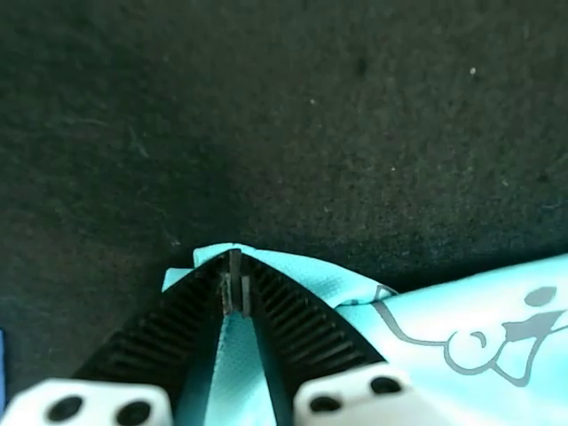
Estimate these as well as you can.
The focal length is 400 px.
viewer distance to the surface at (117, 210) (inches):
5.0
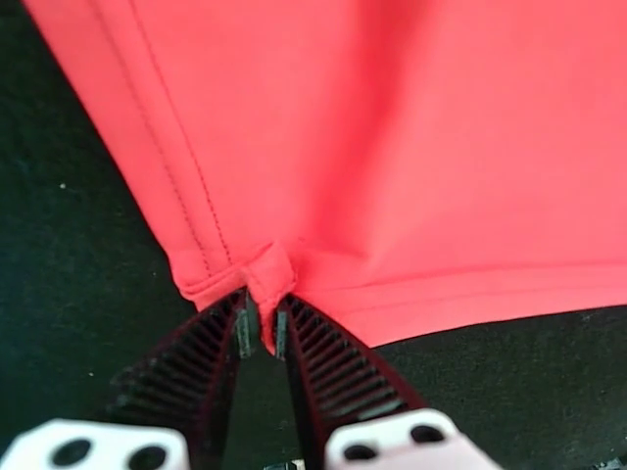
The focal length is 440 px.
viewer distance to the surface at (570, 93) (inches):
5.2
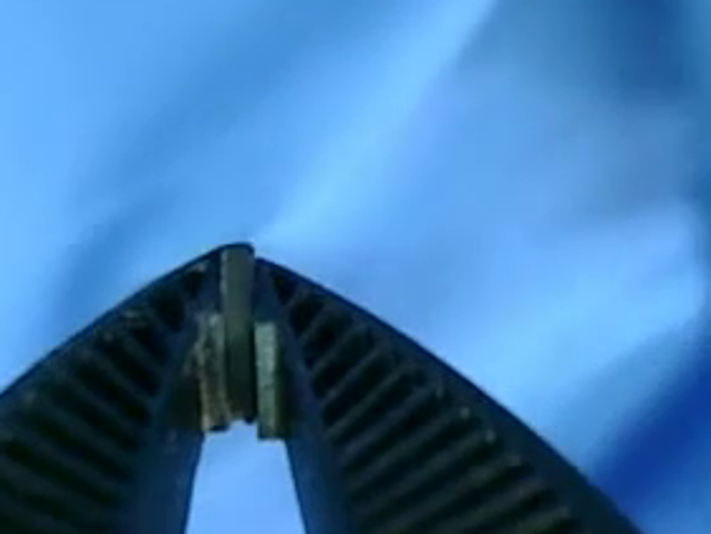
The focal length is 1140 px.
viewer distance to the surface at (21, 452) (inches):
4.0
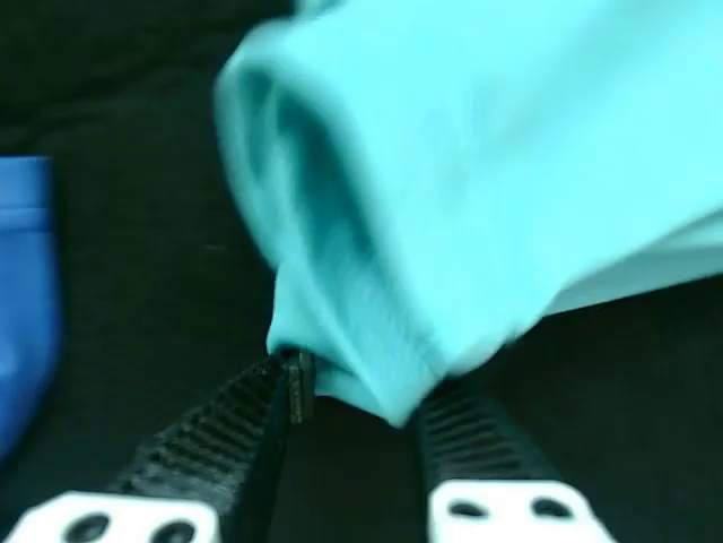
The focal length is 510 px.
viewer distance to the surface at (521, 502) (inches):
2.9
